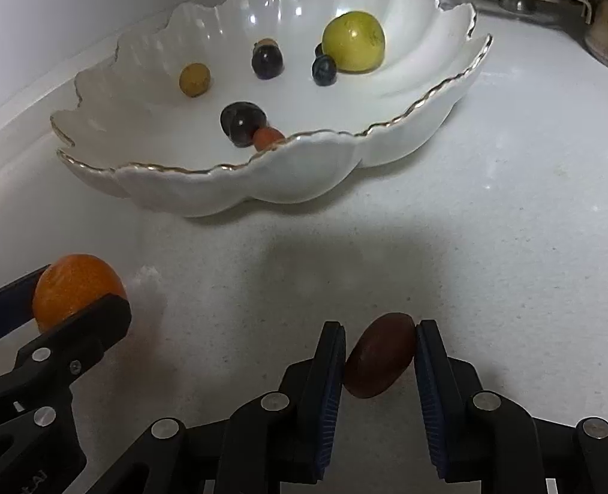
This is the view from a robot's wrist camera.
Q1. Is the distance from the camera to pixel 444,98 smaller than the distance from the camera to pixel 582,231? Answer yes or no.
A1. Yes.

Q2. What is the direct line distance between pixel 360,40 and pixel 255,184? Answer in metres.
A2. 0.162

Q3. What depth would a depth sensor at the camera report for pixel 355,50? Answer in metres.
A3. 0.236

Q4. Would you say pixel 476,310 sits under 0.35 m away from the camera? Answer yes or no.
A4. Yes.

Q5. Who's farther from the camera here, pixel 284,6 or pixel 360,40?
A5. pixel 284,6

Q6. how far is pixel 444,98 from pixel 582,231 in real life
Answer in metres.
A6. 0.106

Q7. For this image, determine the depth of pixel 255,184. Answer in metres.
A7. 0.141

